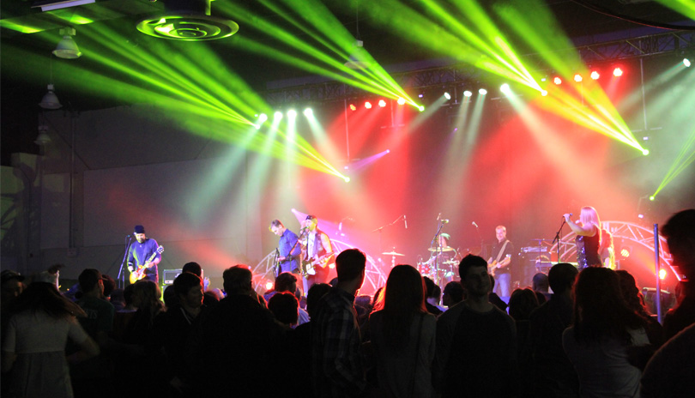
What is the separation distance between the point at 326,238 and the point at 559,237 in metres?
5.41

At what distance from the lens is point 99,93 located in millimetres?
16891

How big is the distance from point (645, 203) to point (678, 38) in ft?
11.2

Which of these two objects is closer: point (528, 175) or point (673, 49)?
point (673, 49)

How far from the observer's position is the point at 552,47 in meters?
13.2

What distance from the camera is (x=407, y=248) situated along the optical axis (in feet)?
49.7

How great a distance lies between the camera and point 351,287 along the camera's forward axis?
3.48 meters

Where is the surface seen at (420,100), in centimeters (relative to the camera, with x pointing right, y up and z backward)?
(171, 231, -1455)

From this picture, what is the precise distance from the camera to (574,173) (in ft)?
45.2

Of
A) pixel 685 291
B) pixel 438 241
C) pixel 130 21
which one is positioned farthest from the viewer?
pixel 438 241

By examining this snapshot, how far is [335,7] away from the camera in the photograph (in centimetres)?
1136

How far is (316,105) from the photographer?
1520 cm

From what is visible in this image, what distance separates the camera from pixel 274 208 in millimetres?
16141

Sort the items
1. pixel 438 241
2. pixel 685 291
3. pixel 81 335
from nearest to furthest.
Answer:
pixel 685 291 < pixel 81 335 < pixel 438 241

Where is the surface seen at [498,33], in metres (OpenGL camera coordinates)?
(3.08, 3.38, -12.67)

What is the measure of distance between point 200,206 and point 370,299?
1123cm

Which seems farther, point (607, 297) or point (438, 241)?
point (438, 241)

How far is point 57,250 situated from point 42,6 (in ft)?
37.1

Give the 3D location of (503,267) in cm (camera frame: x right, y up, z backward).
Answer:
(313, -137, -1243)

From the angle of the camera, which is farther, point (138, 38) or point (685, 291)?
point (138, 38)

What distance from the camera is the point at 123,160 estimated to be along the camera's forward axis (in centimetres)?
1770

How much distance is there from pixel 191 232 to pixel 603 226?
10365 mm

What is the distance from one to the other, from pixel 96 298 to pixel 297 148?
11632 mm
